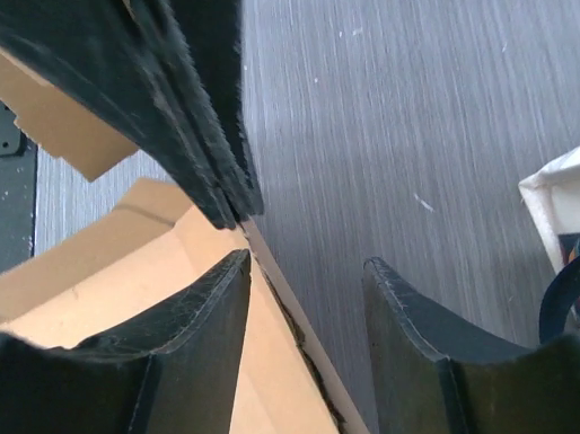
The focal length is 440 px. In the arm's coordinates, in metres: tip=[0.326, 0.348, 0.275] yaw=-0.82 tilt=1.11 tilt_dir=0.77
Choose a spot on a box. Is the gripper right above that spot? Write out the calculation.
Box: pixel (169, 246)
Where the gripper would land: (318, 294)
Error right in the image ~ -0.133 m
Error up in the image ~ 0.041 m
Image right, in the arm's axes = (cos(yaw), sin(yaw)) = (cos(-0.82), sin(-0.82)) = (0.682, -0.731)
Image up, in the arm's axes = (-sin(yaw), cos(yaw)) = (0.731, 0.682)
Move = error right * image right + error up * image up = -0.133 * (0.682, -0.731) + 0.041 * (0.731, 0.682) = (-0.061, 0.125) m
Target = tip + move = (0.326, 0.348) + (-0.061, 0.125) = (0.265, 0.473) m
Length of the move = sqrt((-0.061)**2 + 0.125**2) = 0.139 m
Lined up (within 0.02 m)? 0.139 >= 0.02, so no
